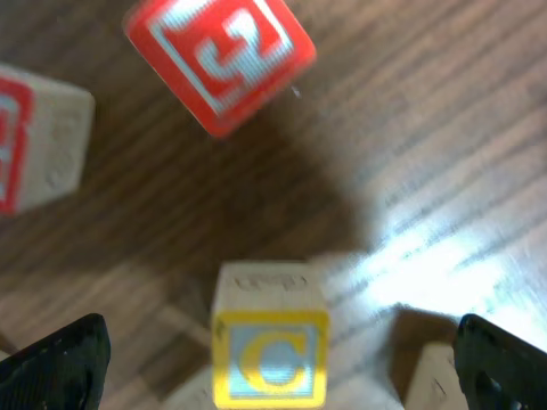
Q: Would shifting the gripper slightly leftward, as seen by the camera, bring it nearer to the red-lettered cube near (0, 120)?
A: yes
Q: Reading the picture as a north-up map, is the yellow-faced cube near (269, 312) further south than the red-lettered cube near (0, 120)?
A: yes
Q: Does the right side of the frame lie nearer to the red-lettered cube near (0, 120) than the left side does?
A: no
